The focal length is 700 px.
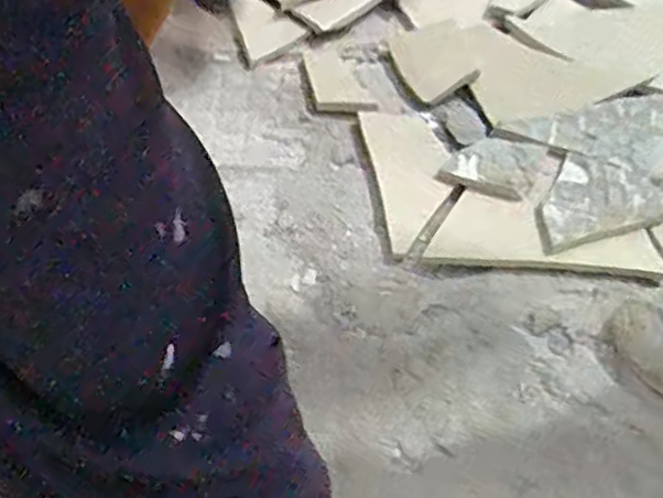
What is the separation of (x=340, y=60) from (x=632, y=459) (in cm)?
45.2

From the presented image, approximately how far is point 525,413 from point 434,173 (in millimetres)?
219

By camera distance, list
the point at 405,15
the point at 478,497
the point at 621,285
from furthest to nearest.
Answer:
the point at 405,15, the point at 621,285, the point at 478,497

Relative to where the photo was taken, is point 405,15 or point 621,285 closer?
point 621,285

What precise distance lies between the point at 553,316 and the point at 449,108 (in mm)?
239

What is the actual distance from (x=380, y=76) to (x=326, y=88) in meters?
0.058

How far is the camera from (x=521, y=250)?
55.3 centimetres

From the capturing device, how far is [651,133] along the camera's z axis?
62.6 cm

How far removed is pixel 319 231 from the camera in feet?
1.868

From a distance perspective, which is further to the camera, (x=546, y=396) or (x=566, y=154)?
(x=566, y=154)

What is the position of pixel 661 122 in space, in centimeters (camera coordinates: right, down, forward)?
(30.3, -11.6, 64.0)

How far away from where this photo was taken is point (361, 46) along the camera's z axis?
0.727 meters

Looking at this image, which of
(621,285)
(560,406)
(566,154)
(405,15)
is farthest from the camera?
(405,15)

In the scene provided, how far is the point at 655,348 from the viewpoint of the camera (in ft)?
1.655

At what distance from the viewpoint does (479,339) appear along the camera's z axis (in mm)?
523

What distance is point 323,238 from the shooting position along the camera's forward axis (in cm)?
56.7

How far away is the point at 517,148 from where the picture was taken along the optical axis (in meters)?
0.606

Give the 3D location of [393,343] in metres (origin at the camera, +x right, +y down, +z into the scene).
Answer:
(0.046, 0.070, 0.514)

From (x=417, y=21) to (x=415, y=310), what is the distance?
1.170ft

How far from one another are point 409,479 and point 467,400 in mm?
72

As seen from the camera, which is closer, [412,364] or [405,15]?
[412,364]

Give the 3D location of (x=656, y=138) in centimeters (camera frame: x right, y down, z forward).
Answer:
(29.1, -9.9, 62.3)

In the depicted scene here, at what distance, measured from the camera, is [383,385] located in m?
0.493
